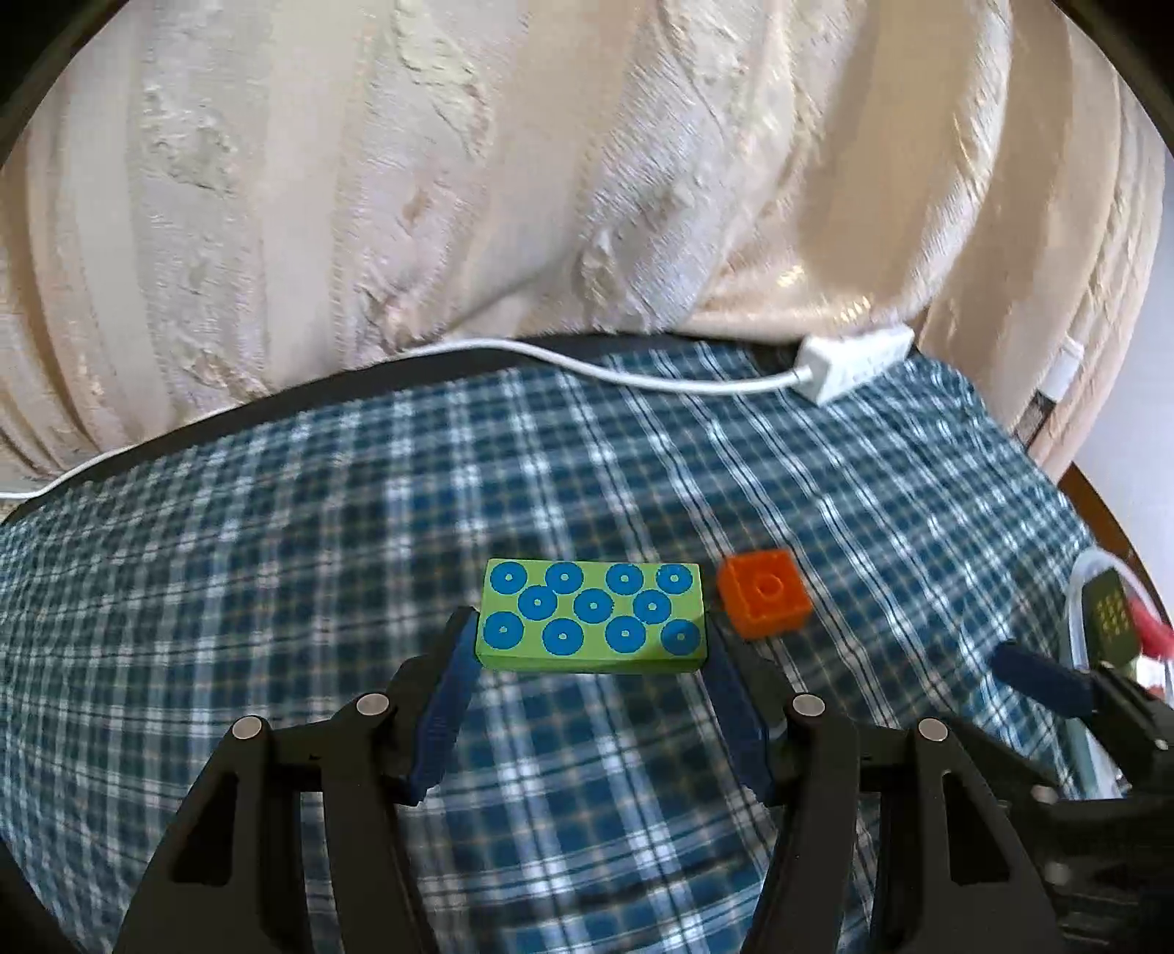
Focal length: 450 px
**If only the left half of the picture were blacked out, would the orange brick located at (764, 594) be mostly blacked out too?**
No

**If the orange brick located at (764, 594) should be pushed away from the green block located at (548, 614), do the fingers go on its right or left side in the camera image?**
Left

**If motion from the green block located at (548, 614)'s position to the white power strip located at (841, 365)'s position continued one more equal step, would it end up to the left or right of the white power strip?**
Right

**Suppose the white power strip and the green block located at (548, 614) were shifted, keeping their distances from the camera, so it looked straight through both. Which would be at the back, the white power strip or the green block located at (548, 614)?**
The white power strip

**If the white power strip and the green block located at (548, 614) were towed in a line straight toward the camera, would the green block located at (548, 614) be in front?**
Yes

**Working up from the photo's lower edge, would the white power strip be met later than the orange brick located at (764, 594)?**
Yes

